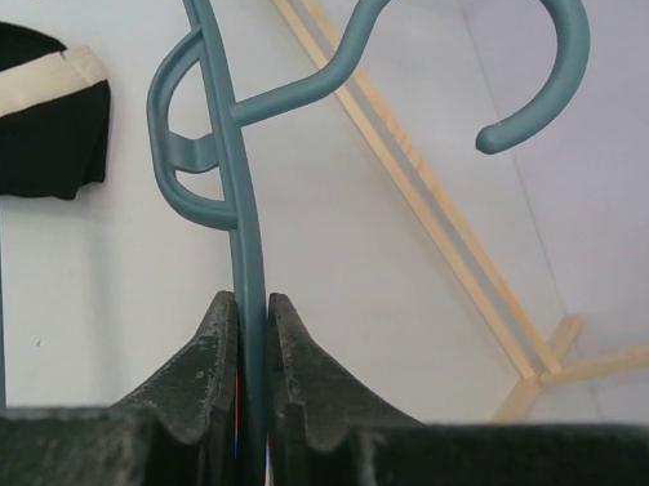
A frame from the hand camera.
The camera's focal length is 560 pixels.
- pixel (x=427, y=61) distance from lens: 784 mm
- pixel (x=47, y=471) observed depth: 31 mm
- pixel (x=425, y=13) camera depth: 833 mm
- farther from camera (pixel (x=181, y=462) vs pixel (x=3, y=138)): pixel (x=3, y=138)
- pixel (x=360, y=453) camera distance: 34 mm
